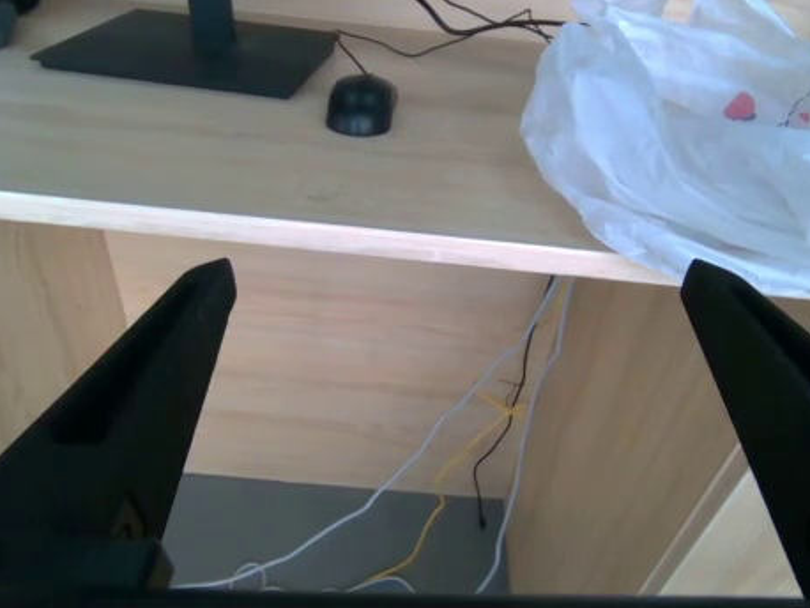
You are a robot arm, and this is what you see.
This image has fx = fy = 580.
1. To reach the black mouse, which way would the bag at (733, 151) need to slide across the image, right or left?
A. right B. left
B. left
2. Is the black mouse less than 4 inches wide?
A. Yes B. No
A. Yes
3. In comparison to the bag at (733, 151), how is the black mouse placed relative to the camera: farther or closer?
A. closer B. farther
B. farther
